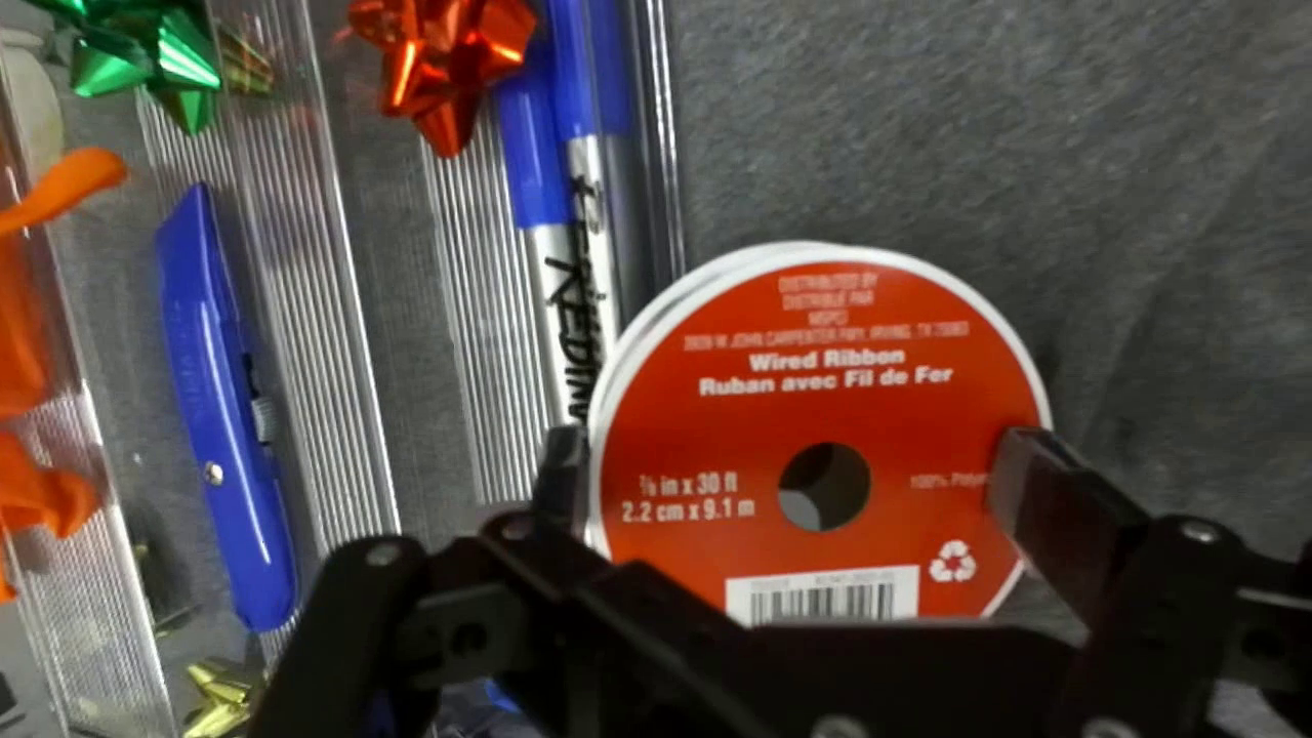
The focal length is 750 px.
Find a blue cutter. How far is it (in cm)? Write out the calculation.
Pixel: (219, 411)
Edges: (172, 212), (276, 627)
Apparent span = √((276 - 172)² + (627 - 212)²) = 428 px
Real span ≈ 13.3 cm
Depth = focal length · real span / apparent span = 750 · 13.3 / 428 = 23.3 cm
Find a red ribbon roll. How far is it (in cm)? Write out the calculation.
Pixel: (716, 429)
Edges: (590, 427), (997, 437)
Apparent span = √((997 - 590)² + (437 - 427)²) = 407 px
Real span ≈ 8.5 cm
Depth = focal length · real span / apparent span = 750 · 8.5 / 407 = 15.7 cm
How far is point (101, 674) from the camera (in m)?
0.25
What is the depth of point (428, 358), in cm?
22.7
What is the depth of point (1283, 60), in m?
0.14
